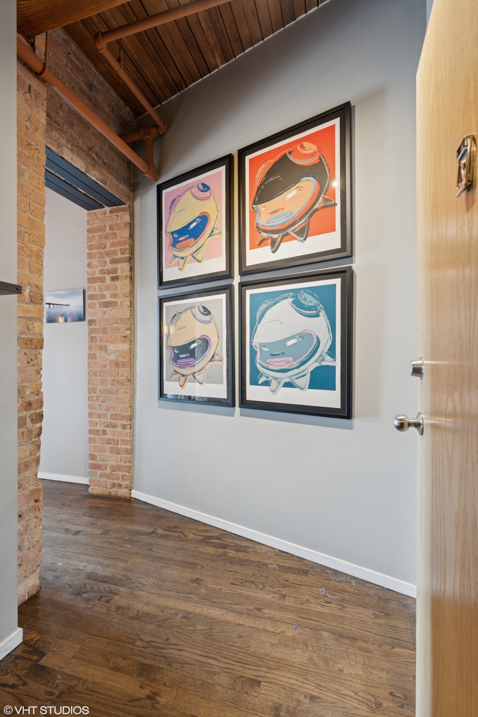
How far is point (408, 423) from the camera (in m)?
0.916
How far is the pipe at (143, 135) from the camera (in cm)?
235.4
